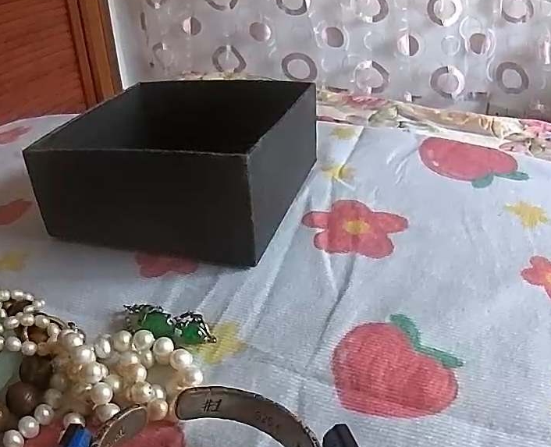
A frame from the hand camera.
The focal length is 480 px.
**Question:** the point at (16, 48) vs the point at (213, 415), which is further away
Tell me briefly.
**Answer:** That would be the point at (16, 48).

**Question:** what is distance between the point at (389, 388) and the point at (387, 193)
Measure in meters. Tell me briefly.
**Answer:** Approximately 0.150 meters.

**Question:** From the camera's point of view, which is nearer: the point at (387, 193) or the point at (476, 403)? Tell me briefly.
**Answer:** That's the point at (476, 403).

**Question:** Find out if the point at (459, 247) is farther than 0.1 meters from the camera
**Answer:** yes

**Question:** Now determine: the point at (296, 137) or the point at (389, 388), which is farther from the camera? Tell me briefly.
**Answer:** The farther one is the point at (296, 137).

